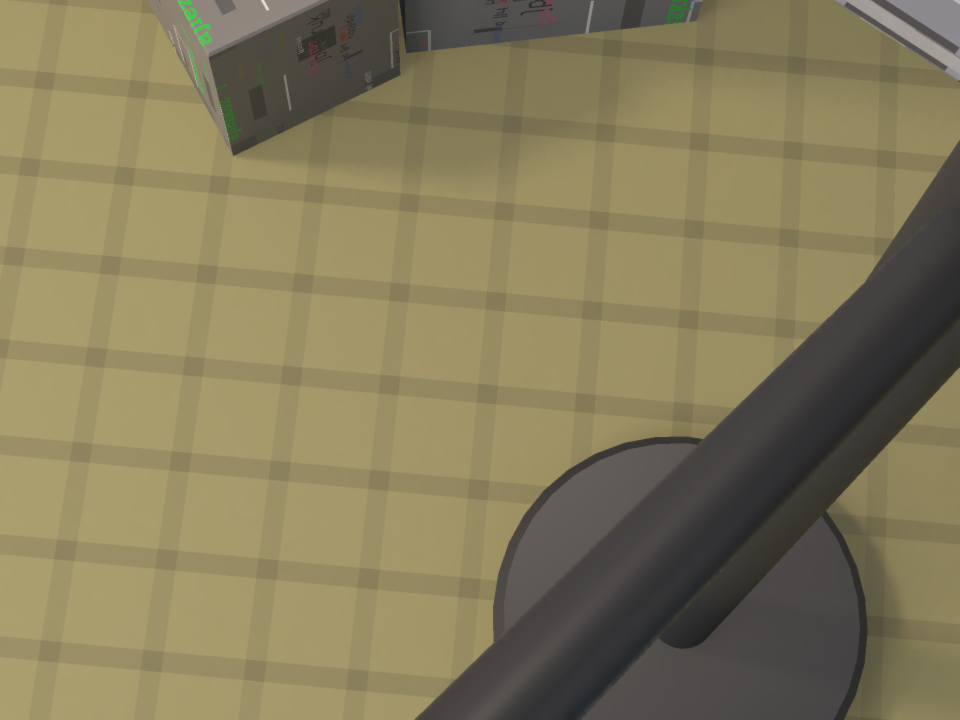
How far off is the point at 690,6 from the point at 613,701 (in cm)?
23.0

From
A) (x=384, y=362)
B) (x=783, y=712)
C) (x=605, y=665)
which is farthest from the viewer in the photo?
(x=384, y=362)

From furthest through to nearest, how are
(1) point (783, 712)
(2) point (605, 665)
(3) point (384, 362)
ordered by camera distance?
(3) point (384, 362) > (1) point (783, 712) > (2) point (605, 665)

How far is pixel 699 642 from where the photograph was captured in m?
0.552

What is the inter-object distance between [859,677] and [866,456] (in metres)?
0.241

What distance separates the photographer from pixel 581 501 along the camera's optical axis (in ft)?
1.871

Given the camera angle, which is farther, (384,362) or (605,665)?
(384,362)

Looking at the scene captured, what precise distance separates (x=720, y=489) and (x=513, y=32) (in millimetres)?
440

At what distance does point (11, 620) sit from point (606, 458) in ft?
0.614

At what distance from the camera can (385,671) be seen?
1.863ft

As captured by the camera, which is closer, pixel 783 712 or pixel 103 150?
pixel 783 712

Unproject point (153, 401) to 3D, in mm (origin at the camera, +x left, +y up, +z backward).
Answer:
(103, -13, -591)

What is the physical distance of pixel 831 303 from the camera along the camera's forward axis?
606 mm

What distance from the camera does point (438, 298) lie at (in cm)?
60.3

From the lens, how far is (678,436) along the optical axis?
1.941 ft

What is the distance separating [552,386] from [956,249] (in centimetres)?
36.6

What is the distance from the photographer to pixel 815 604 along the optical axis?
22.16 inches

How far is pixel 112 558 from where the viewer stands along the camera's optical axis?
1.889 feet

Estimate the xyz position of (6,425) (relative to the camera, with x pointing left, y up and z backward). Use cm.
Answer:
(14.8, -2.0, -58.7)

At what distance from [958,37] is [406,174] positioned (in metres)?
0.187

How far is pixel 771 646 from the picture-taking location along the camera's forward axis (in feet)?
1.834

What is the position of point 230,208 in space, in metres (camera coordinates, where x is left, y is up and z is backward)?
(0.081, 0.049, -0.610)
